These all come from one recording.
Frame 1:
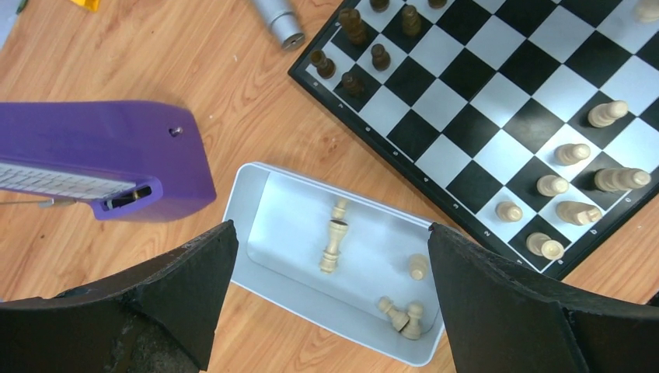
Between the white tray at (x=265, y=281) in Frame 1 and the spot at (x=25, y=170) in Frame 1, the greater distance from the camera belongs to the white tray at (x=265, y=281) in Frame 1.
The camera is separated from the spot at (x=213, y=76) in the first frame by three hundred forty-six millimetres.
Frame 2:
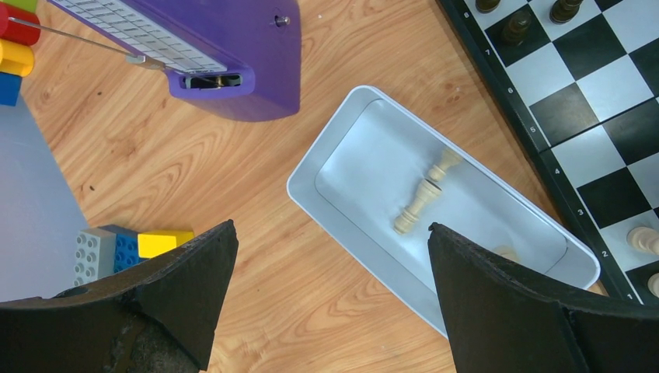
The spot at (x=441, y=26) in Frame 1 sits two hundred seventy-two millimetres from the camera.
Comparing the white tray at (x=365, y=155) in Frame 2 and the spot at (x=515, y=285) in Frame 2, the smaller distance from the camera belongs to the spot at (x=515, y=285) in Frame 2.
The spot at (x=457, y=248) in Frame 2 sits one hundred fifteen millimetres from the camera.
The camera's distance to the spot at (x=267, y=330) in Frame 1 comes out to three hundred thirty-one millimetres.
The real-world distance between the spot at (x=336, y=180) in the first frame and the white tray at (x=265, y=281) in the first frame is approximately one hundred ten millimetres.
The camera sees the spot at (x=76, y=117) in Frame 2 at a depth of three hundred ninety-one millimetres.
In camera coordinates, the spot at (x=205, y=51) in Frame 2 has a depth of two hundred sixteen millimetres.
